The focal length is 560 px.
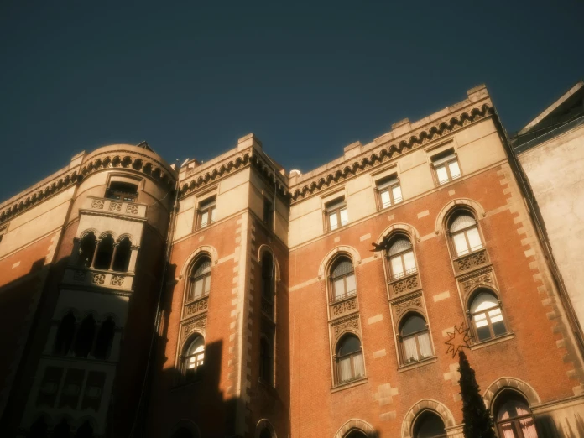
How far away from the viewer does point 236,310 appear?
80.6ft

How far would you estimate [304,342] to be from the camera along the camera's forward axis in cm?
2647

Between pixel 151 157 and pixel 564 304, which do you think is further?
pixel 151 157

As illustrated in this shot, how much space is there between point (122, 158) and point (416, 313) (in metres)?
18.2

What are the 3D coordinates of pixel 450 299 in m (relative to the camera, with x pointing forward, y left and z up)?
(23.25, -6.59, -3.34)

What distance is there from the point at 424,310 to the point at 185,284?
11.8 meters

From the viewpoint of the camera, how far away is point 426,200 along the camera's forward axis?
27170mm

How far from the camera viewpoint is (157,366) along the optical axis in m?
25.7

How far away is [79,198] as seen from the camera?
31606 mm

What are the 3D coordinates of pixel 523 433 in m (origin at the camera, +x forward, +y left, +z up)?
(19.04, -7.88, -7.30)

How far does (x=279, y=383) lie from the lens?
81.4ft

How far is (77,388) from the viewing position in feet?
74.2

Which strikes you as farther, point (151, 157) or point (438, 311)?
point (151, 157)

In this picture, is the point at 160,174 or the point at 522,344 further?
the point at 160,174

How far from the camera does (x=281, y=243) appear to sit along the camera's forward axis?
30341 millimetres

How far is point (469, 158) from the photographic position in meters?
27.2

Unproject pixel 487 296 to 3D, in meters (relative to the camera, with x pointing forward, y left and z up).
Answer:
(22.74, -7.98, -3.16)

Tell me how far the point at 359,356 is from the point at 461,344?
476 centimetres

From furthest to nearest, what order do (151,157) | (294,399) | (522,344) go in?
(151,157), (294,399), (522,344)

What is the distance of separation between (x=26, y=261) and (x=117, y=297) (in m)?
9.46

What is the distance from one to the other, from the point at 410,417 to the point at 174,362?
34.9ft

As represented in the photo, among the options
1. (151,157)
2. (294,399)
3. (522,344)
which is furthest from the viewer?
(151,157)

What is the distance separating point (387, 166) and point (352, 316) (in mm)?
8850
